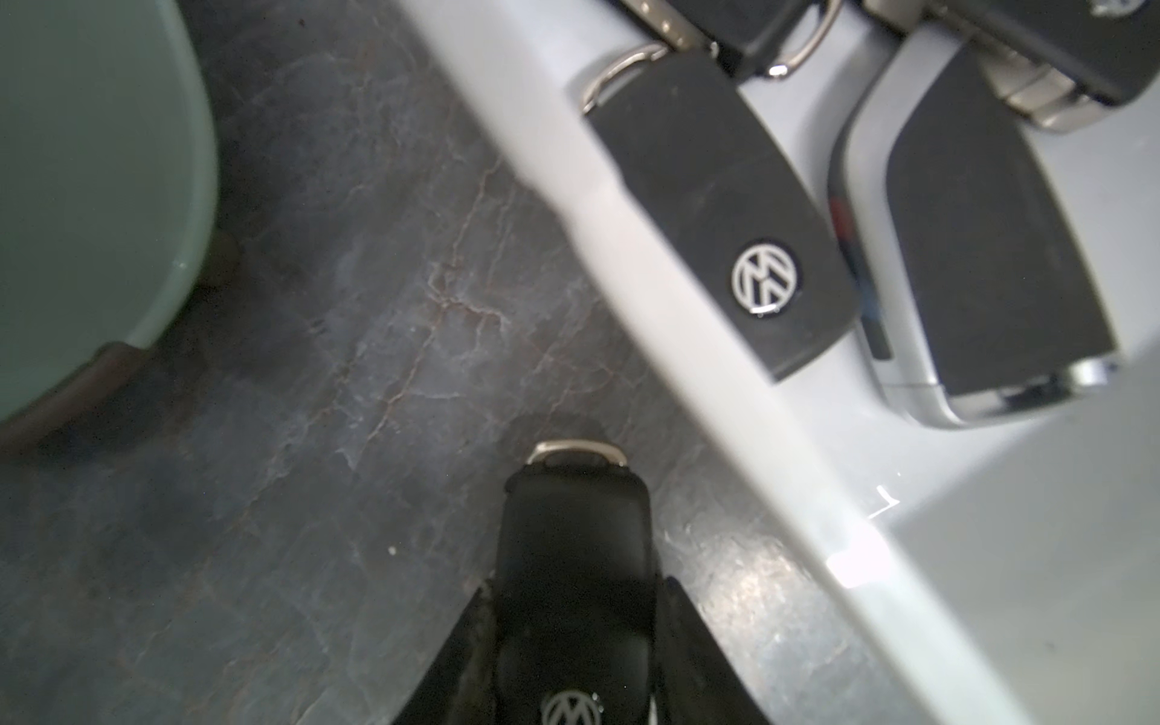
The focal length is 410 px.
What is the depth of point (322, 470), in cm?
9.8
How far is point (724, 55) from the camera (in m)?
0.081
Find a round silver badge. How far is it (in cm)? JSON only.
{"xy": [763, 267], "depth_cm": 7.6}
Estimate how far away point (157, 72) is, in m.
0.072
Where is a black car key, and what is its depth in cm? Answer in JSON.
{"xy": [710, 177], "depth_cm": 7.6}
